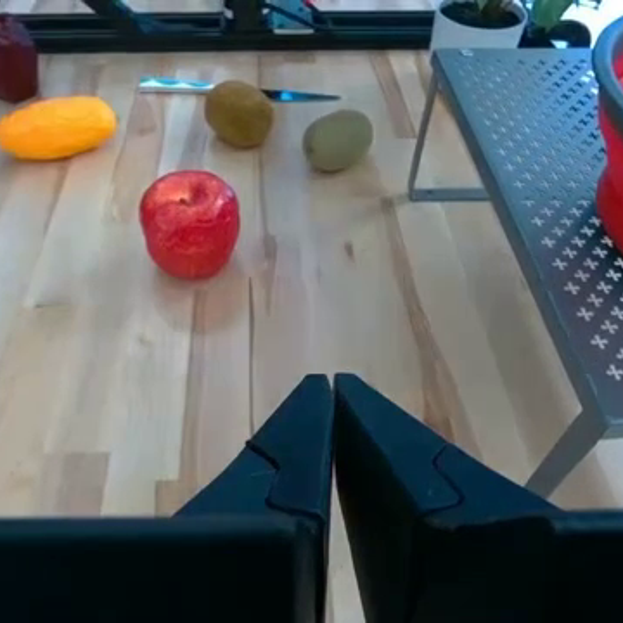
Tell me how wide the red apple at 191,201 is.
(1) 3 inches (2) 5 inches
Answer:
(1)
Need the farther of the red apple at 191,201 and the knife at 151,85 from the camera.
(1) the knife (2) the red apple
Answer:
(1)
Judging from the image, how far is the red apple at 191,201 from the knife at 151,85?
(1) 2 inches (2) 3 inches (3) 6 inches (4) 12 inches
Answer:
(4)
